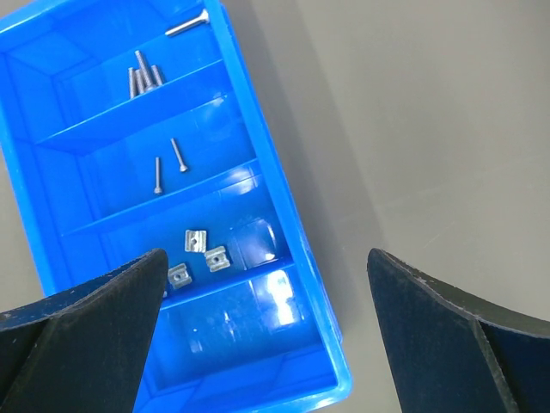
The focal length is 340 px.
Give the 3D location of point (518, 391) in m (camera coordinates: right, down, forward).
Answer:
(0.044, 0.033, 0.061)

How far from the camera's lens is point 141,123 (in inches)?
12.38

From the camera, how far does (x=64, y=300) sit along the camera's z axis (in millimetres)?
87

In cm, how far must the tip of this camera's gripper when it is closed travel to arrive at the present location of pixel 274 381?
15.5

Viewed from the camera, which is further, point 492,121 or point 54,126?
point 54,126

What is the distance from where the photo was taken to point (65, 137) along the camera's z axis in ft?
0.946

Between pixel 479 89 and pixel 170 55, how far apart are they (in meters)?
0.283

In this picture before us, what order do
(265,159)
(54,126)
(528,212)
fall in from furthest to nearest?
(54,126) → (528,212) → (265,159)

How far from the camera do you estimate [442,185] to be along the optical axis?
0.287m

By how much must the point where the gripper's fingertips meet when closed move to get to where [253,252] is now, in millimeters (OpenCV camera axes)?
(-16, 19, 160)

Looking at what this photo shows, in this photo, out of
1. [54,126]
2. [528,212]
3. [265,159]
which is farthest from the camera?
[54,126]

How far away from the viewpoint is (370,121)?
29.7cm

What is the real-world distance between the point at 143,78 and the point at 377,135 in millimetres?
229

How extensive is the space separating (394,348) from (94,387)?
9.4cm

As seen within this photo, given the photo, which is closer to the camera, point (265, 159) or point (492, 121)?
point (265, 159)

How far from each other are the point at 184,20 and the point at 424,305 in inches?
12.99

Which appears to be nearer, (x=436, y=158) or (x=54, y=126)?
(x=436, y=158)

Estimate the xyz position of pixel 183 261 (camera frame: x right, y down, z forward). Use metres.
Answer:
(-0.087, 0.049, 0.320)

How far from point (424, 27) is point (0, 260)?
480 millimetres

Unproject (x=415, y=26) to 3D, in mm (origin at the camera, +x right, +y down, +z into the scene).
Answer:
(123, -160, 292)

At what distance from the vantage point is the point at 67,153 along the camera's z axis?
0.313 metres

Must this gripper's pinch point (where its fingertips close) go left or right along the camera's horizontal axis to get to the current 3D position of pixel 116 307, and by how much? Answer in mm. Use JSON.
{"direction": "left", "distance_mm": 43}

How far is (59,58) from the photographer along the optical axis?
309 mm

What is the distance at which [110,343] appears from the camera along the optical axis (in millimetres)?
96

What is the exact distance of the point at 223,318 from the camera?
313 millimetres

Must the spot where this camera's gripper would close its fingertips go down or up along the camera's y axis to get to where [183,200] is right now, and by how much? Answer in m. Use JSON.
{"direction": "up", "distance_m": 0.028}

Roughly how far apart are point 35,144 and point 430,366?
0.324 meters
